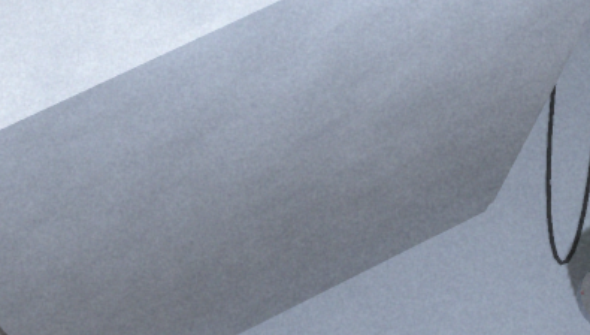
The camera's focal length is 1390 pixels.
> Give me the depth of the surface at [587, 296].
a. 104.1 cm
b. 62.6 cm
a
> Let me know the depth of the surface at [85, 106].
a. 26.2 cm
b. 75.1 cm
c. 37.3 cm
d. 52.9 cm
d
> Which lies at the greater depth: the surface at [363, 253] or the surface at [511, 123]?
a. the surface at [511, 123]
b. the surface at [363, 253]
b
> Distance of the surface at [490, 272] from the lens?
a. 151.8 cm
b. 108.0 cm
b
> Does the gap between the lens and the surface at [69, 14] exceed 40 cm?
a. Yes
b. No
a
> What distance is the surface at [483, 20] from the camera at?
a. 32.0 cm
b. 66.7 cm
b
